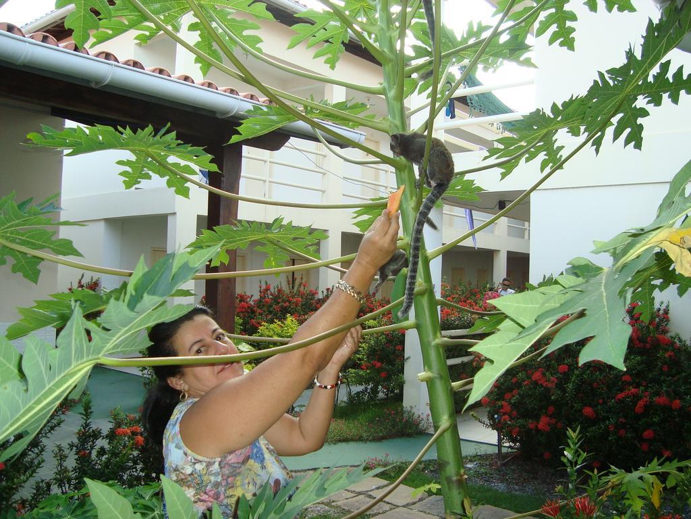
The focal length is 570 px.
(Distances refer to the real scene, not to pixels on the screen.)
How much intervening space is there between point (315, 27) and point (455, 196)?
679 millimetres

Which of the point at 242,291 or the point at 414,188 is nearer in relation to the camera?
the point at 414,188

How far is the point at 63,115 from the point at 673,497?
4910mm

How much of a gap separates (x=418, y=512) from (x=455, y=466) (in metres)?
2.96

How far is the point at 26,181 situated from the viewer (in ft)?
16.0

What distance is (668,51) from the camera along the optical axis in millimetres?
1223

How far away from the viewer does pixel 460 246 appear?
1623 cm

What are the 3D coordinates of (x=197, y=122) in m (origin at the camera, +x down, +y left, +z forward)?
(-1.13, 1.23, 4.74)

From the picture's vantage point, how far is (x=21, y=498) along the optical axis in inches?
113

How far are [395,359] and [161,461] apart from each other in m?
4.29

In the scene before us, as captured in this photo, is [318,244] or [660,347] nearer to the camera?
[660,347]

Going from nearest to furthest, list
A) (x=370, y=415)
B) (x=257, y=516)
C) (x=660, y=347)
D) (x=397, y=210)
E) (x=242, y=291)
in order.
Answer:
(x=257, y=516) → (x=397, y=210) → (x=660, y=347) → (x=370, y=415) → (x=242, y=291)

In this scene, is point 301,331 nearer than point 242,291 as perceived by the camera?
Yes

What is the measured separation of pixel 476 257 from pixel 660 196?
14403 millimetres

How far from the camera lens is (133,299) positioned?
2.50ft

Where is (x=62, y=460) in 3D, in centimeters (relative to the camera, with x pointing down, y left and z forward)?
(112, 158, 319)

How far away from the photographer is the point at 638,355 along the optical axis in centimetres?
449

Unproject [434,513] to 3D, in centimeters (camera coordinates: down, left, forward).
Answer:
(170, -60, 383)

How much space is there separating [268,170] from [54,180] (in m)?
5.05

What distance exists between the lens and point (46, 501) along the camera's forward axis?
2367 millimetres

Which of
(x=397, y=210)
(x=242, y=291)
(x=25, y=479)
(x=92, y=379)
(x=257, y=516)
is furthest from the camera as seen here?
(x=242, y=291)

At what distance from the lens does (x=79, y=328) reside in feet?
2.47

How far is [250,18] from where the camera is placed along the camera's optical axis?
936 centimetres
